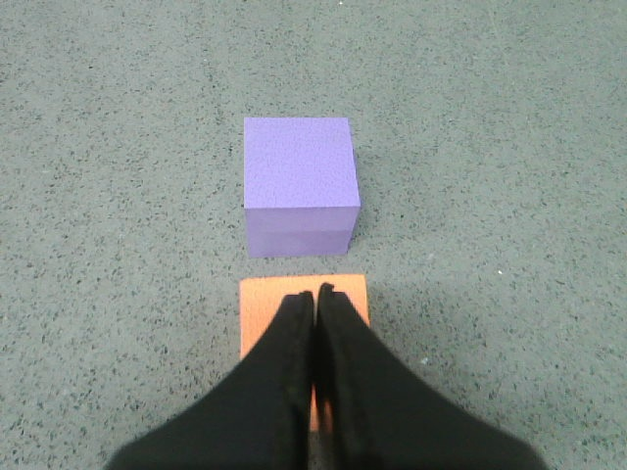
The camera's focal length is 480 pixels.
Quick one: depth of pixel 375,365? 82 mm
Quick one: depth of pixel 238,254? 296 mm
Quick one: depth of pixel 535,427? 257 mm
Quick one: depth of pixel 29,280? 278 mm
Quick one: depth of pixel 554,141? 360 mm
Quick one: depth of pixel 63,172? 317 mm
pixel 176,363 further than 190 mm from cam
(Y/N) Y
